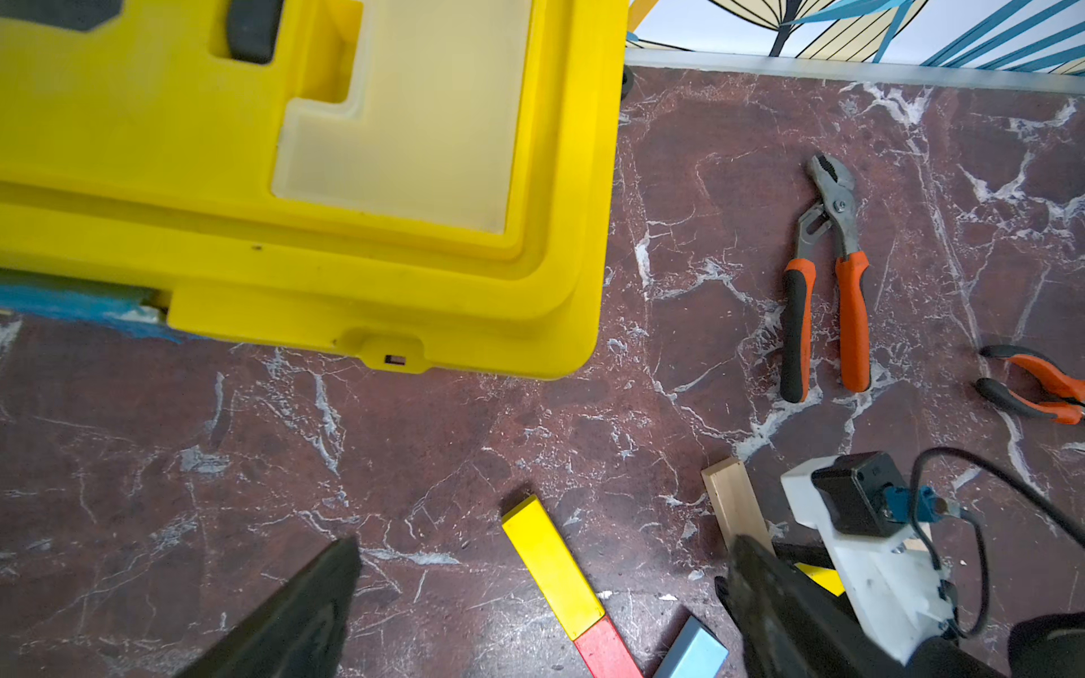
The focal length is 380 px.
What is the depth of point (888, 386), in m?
0.33
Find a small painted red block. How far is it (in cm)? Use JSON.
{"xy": [600, 646], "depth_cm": 26.6}
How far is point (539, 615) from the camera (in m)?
0.28
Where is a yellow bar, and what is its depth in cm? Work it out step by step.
Location: (529, 528)
Endpoints: (516, 506), (589, 628)
Size in the image = √((589 - 516)² + (628 - 506)²) = 142 px
Physical size ≈ 9.4 cm
Depth = focal length × physical size / size in the image = 380 × 9.4 / 142 = 25.2 cm
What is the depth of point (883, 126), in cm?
35.3
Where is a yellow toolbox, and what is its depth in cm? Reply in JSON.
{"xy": [356, 196], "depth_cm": 11.2}
